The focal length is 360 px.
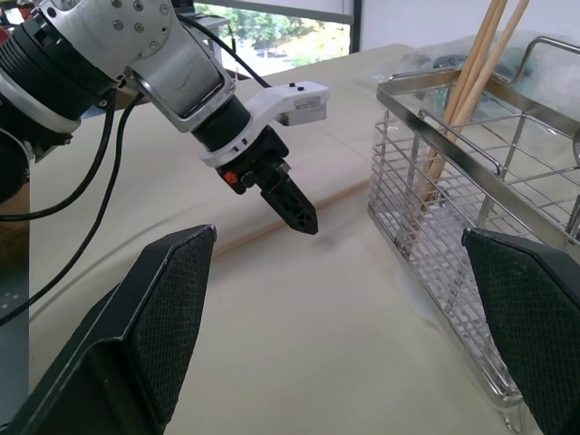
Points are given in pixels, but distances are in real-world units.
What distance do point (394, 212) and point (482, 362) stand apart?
16.2cm

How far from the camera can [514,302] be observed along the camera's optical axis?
0.08 meters

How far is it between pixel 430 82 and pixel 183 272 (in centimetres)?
27.2

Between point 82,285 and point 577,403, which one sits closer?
point 577,403

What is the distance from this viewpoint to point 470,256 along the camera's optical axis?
0.325 feet

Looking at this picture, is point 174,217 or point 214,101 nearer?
point 214,101

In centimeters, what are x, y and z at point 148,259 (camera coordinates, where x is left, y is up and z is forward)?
(2.8, -0.9, 7.4)

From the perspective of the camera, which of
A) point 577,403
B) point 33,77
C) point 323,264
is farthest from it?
point 323,264

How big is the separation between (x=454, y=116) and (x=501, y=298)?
247mm

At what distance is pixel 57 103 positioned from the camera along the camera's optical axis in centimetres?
22.6

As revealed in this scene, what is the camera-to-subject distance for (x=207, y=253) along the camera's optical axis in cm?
9.8

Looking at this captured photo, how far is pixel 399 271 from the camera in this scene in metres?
0.32

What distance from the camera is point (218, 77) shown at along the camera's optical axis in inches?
10.22

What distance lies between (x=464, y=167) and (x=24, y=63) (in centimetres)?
26.3

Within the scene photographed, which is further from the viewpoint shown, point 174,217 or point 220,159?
point 174,217

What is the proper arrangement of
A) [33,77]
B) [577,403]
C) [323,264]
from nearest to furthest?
[577,403]
[33,77]
[323,264]

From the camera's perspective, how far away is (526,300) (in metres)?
0.07

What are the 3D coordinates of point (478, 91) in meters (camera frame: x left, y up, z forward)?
(-0.153, 0.099, 0.279)

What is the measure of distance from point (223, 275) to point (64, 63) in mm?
198

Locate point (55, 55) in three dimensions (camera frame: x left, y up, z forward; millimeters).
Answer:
(134, 95, 208)

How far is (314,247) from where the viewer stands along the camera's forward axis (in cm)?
34.4

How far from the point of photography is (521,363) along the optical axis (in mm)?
75

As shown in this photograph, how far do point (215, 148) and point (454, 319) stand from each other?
8.92 inches
